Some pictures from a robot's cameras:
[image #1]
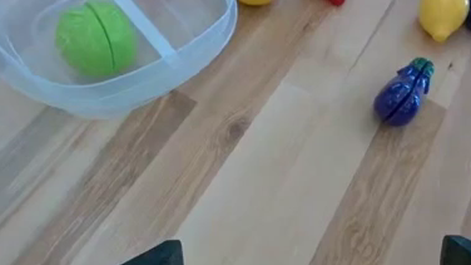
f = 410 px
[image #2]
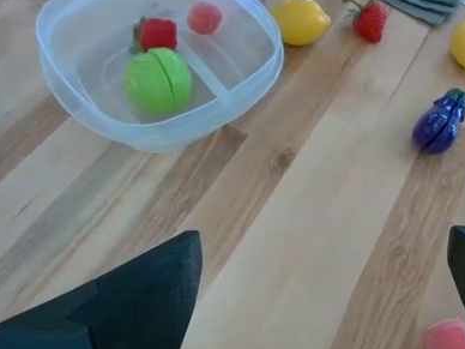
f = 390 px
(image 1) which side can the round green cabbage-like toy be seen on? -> Left.
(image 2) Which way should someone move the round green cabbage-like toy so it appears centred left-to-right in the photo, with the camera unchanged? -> Right.
